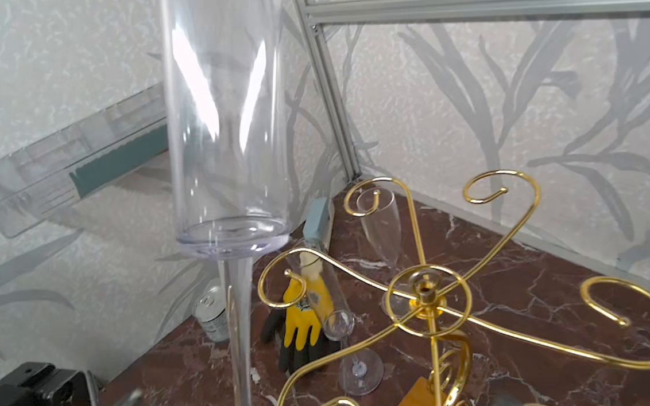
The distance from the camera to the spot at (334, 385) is 59.7 cm.
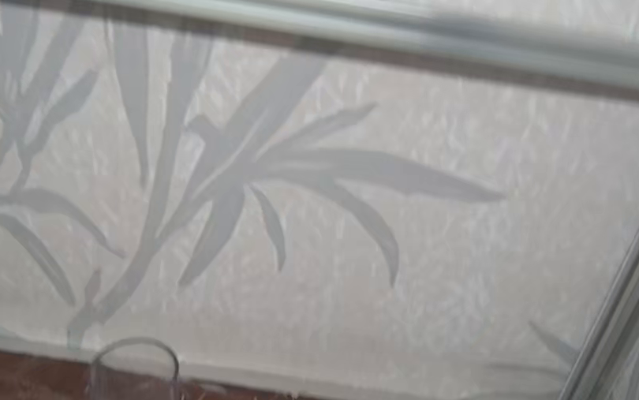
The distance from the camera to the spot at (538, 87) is 49.1 cm.
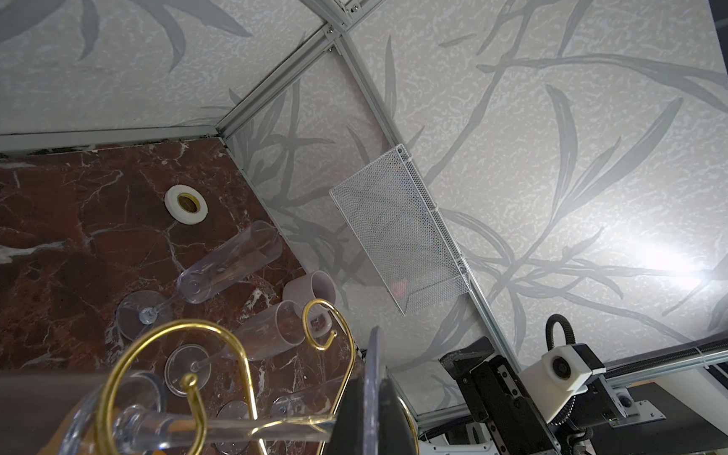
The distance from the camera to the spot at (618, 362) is 71.6 cm.
